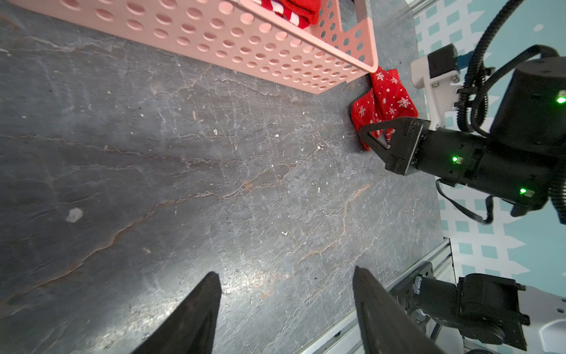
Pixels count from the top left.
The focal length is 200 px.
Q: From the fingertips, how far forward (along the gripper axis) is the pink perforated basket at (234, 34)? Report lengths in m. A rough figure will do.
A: ~0.11 metres
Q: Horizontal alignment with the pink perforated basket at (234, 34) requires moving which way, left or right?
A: Left
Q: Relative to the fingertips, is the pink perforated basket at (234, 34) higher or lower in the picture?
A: Higher
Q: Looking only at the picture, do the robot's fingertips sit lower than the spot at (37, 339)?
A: No
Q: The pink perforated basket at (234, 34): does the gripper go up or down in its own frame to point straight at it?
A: Up
